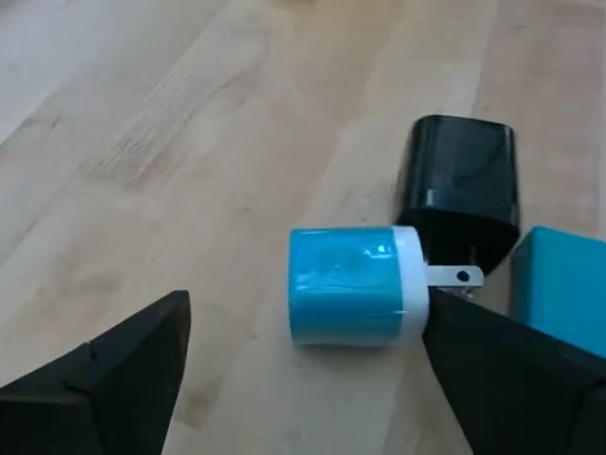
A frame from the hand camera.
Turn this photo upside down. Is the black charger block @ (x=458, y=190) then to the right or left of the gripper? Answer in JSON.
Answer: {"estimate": "left"}
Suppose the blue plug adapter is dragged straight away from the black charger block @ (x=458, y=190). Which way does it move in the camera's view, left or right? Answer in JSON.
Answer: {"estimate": "left"}
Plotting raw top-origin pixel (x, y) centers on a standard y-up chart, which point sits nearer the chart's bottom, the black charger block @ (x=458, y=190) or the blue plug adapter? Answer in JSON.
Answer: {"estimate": "the black charger block"}
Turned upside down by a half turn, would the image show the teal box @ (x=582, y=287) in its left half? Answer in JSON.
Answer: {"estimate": "yes"}
